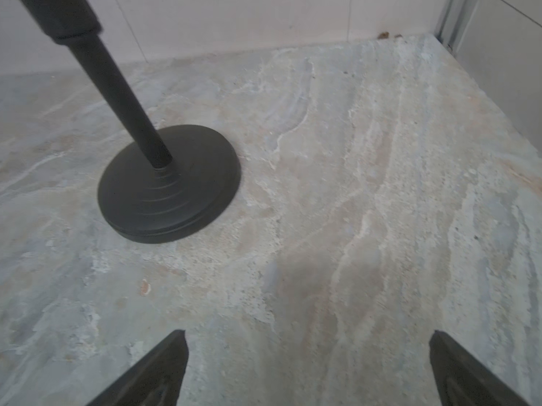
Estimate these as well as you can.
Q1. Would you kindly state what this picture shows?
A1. The picture shows a black pole with a round base standing on a marble-patterned surface, with two dark gripper fingers visible at the lower edge.

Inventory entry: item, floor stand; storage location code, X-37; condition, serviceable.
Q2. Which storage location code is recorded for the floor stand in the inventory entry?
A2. The recorded storage location code is X-37.

Q3. hand lined up w/ the point seen at <168, 187> to within 5 centimeters?
A3. No

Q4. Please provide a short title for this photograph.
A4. Black Stand on a Marbled Surface

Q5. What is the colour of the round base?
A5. Black

